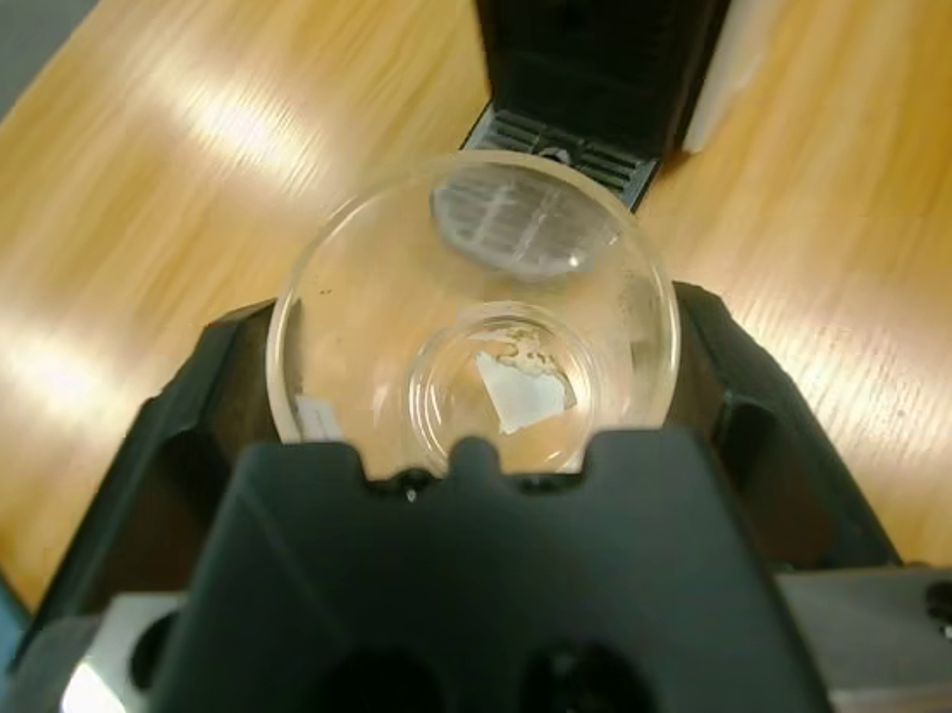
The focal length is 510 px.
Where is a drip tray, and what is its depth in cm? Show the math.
Location: (622, 171)
Opposite edges: (477, 122), (647, 185)
Span in the image = √((647 − 477)² + (185 − 122)²) = 181 px
True span ≈ 8.2 cm
Distance = focal length × true span ÷ span in the image = 510 × 8.2 ÷ 181 = 23.1 cm
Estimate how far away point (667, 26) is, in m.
0.162
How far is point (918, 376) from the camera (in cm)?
19.7
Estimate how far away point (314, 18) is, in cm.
31.4
